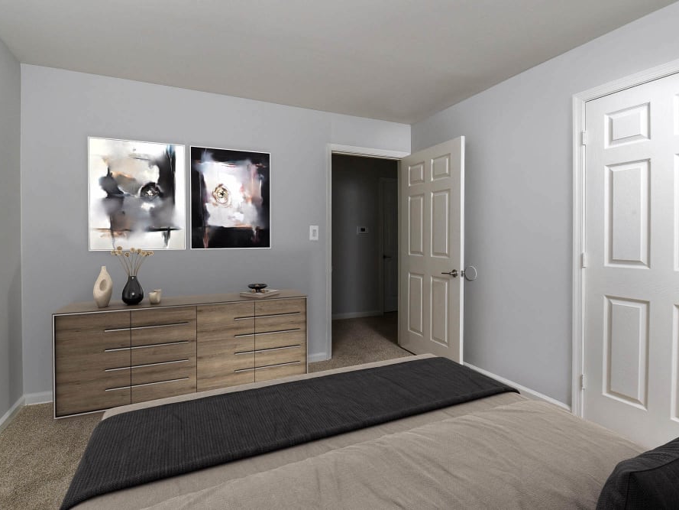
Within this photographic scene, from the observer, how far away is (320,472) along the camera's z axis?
982 mm

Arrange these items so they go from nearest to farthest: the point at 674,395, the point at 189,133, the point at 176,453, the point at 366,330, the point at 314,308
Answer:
the point at 176,453, the point at 674,395, the point at 189,133, the point at 314,308, the point at 366,330

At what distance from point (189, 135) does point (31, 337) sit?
6.60ft

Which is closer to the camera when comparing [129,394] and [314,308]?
[129,394]

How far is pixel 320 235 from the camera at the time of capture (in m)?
3.87

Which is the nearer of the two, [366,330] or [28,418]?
[28,418]

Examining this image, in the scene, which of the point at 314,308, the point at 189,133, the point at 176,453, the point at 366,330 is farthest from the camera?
the point at 366,330

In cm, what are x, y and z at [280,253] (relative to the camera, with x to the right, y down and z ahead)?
(-58, -1, 367)

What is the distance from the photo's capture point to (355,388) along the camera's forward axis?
161 cm

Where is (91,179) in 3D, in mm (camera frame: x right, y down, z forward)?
(-1963, -597, 2934)

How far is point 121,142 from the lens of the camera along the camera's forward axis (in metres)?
3.02

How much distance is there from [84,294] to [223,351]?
3.98 ft

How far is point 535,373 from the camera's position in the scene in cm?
296

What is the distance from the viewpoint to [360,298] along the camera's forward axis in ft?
20.0

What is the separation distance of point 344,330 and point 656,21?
4.13 metres

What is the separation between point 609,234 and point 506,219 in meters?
0.81

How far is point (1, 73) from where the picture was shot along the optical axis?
2.43m

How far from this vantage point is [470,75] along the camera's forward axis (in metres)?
3.05

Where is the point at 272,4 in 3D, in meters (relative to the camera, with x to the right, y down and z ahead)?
(-0.38, -1.39, 2.11)

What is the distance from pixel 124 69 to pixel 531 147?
3181mm

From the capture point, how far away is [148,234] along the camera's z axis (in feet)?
10.2

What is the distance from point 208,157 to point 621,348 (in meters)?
3.37

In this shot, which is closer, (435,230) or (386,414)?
(386,414)
